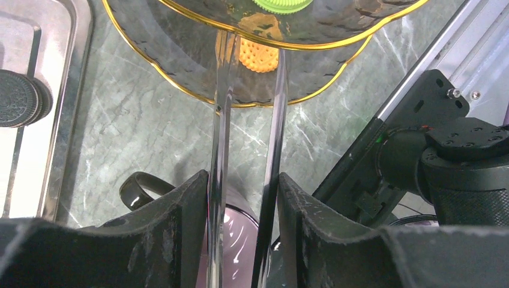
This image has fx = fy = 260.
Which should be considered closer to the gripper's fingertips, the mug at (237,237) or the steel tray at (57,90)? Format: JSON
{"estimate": "mug"}
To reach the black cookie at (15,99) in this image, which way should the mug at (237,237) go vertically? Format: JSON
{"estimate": "up"}
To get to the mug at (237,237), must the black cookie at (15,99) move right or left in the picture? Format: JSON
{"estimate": "right"}
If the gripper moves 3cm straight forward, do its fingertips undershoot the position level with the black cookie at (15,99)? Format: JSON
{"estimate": true}
